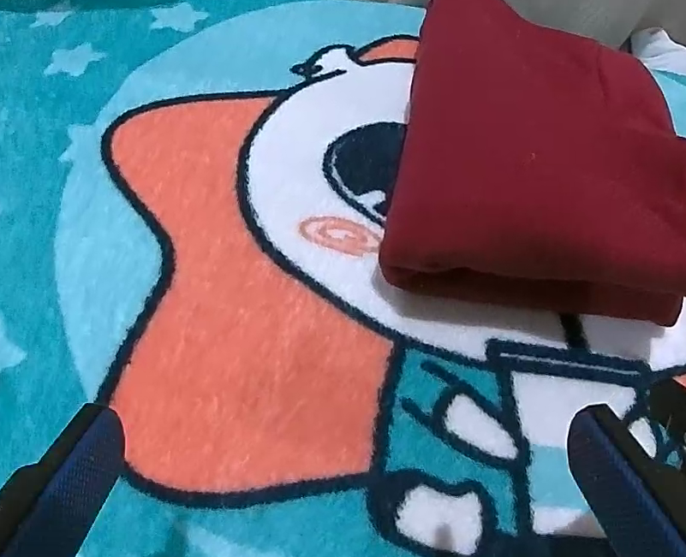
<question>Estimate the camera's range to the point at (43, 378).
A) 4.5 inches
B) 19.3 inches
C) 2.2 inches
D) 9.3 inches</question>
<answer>D) 9.3 inches</answer>
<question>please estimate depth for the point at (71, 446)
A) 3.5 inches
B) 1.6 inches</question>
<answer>A) 3.5 inches</answer>
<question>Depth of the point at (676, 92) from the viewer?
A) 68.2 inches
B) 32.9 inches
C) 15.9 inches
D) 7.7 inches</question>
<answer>C) 15.9 inches</answer>
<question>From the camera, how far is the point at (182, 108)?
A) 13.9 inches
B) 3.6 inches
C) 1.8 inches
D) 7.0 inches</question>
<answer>A) 13.9 inches</answer>
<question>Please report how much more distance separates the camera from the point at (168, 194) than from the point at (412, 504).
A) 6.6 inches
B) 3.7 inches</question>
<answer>B) 3.7 inches</answer>
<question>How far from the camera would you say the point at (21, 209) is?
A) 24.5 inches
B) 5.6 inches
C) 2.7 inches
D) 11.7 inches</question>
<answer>D) 11.7 inches</answer>
